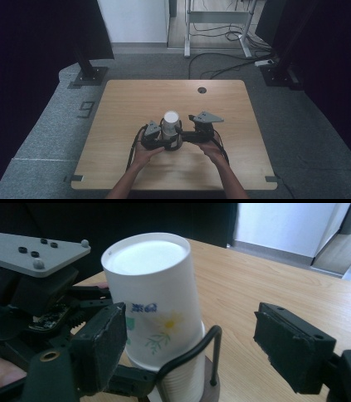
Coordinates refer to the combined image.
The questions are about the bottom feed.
closer one? the spot at pixel (135, 307) / the spot at pixel (37, 340) Answer: the spot at pixel (135, 307)
hey which is further back, the top cup at (155, 293) or the spot at pixel (187, 324) Answer: the spot at pixel (187, 324)
is the spot at pixel (85, 310) further away than 30 centimetres from cam
True or false? Answer: false
More than 35 centimetres between the camera and the spot at pixel (87, 317)? True or false? Answer: false
Which one's nearer, the spot at pixel (240, 376) or the spot at pixel (206, 313)? Answer: the spot at pixel (240, 376)
